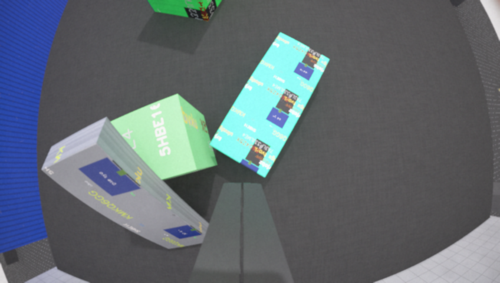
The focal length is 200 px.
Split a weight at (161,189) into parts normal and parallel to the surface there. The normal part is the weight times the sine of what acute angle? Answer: 0°
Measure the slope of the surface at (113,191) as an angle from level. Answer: 53°
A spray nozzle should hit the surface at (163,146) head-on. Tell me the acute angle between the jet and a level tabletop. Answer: 90°
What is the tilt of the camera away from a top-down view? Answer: 4°
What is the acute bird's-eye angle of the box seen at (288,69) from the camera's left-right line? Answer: 60°
